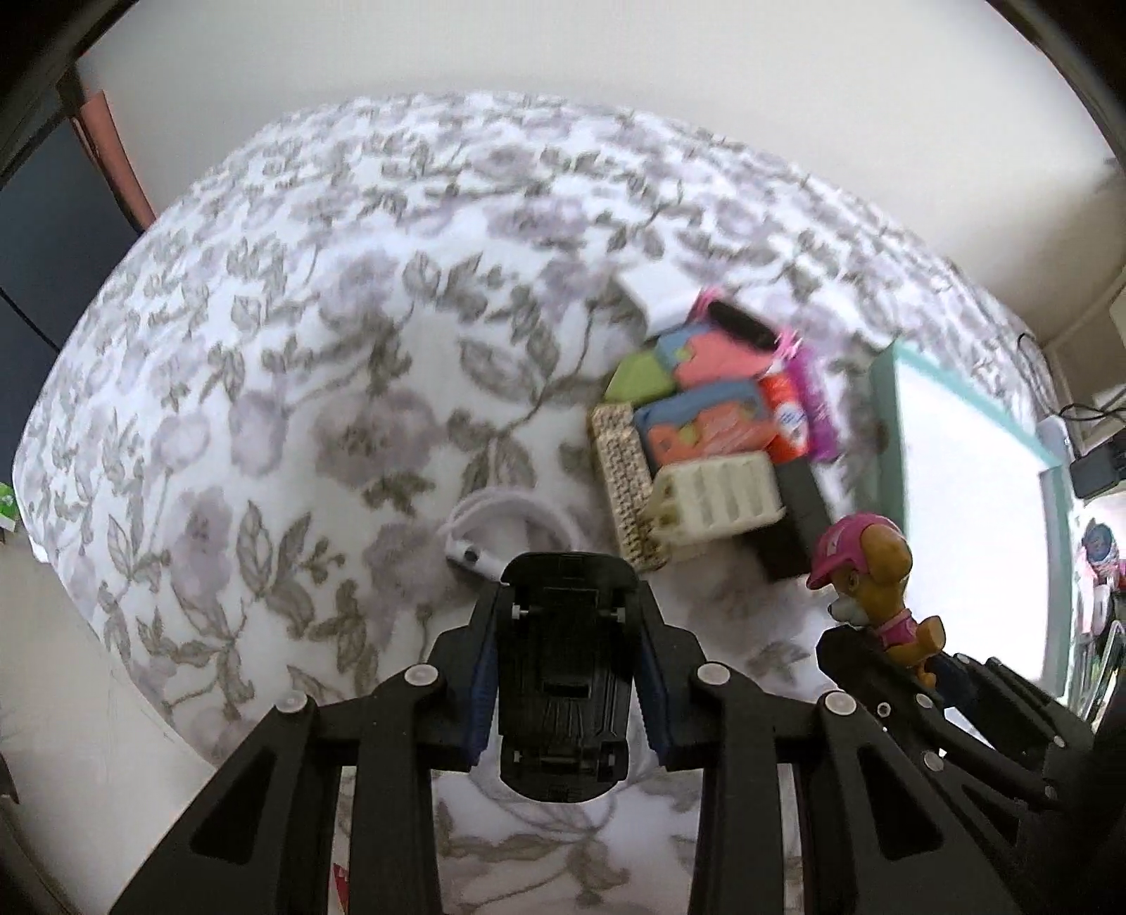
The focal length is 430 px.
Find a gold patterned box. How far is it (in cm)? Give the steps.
Pixel: (616, 443)
Edges: (605, 404), (650, 570)
Size in the image = √((650 − 605)² + (570 − 404)²) = 172 px
Actual size ≈ 8.0 cm
Depth = focal length × actual size / size in the image = 430 × 8.0 / 172 = 20.0 cm
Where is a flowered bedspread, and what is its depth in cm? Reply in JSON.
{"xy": [373, 319], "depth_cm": 23.2}
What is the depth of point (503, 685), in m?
0.098
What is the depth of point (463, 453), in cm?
20.7
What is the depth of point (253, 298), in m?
0.237
